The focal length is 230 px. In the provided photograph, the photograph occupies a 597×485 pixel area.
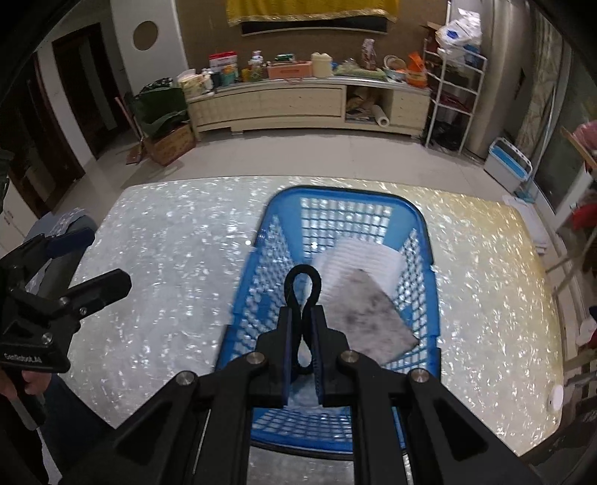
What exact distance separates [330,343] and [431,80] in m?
1.645

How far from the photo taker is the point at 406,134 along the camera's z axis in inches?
53.52

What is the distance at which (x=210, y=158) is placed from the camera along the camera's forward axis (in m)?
1.301

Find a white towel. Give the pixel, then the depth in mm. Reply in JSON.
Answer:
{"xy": [358, 254], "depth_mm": 215}

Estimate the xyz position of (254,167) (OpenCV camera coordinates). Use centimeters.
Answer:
(-25.4, -48.5, 119.9)

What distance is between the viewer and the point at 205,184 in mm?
465

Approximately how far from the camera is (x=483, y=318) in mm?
257

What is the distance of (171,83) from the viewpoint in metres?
1.214

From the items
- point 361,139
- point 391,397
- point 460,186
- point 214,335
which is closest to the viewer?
point 391,397

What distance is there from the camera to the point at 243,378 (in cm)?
6.6

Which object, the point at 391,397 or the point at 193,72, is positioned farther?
the point at 193,72

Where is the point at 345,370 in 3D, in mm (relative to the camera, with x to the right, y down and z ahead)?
(16, 41, 73)

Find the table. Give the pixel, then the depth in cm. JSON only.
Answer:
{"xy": [168, 261], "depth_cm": 35.2}

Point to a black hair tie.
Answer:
(303,283)

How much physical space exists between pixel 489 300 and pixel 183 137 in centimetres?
176.8

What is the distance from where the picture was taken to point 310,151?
4.112 ft

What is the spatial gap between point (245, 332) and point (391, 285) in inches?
5.20

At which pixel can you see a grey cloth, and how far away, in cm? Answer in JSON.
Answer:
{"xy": [369, 313], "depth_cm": 17.2}

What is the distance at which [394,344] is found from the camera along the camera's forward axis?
0.153 m

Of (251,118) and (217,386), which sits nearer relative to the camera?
(217,386)

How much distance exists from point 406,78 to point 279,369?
1623 mm

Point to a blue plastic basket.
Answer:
(421, 231)
